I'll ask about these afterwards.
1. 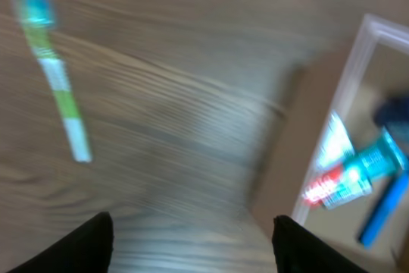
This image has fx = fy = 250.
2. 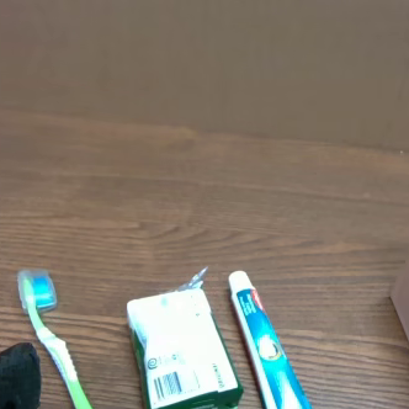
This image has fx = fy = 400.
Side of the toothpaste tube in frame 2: right.
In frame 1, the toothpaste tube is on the right.
